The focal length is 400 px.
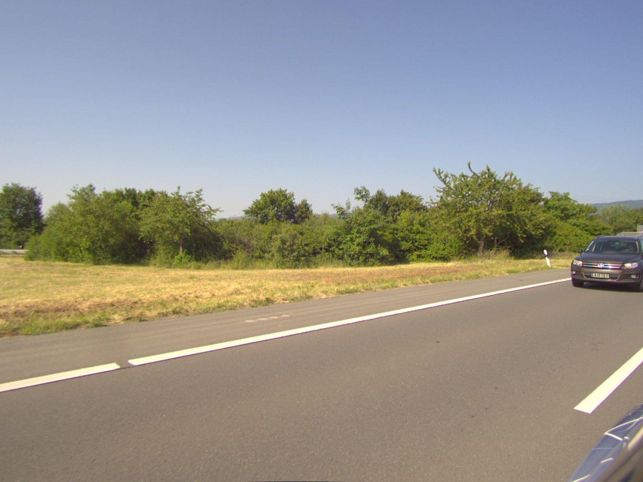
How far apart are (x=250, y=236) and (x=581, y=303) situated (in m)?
29.6

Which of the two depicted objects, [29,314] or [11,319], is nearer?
[11,319]

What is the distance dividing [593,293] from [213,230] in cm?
3156

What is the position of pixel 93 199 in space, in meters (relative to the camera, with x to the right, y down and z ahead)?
(-19.03, -3.36, 32.12)

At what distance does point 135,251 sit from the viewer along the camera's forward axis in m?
36.1

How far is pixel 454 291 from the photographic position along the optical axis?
11644 mm

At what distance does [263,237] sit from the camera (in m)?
34.5

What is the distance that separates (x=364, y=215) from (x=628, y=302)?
26.1 m

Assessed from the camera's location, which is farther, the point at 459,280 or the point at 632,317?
the point at 459,280

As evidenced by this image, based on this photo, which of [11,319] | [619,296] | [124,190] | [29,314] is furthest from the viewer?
[124,190]

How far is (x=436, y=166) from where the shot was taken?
1421 inches

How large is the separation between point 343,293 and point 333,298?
1.03 m

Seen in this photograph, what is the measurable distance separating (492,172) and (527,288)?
24.6m

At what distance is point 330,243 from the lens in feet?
116

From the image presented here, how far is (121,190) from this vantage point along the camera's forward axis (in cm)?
5852

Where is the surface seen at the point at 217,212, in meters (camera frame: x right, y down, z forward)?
(-9.03, -2.35, 33.95)

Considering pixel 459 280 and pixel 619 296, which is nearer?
pixel 619 296

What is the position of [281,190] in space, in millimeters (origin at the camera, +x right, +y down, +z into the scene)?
(-5876, -7031, 57140)

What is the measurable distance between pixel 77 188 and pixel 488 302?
3452cm

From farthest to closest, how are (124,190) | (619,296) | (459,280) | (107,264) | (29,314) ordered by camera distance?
(124,190) → (107,264) → (459,280) → (619,296) → (29,314)

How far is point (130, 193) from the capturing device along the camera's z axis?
56.4m

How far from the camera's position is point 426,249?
133 feet

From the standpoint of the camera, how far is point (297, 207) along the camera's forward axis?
194 feet
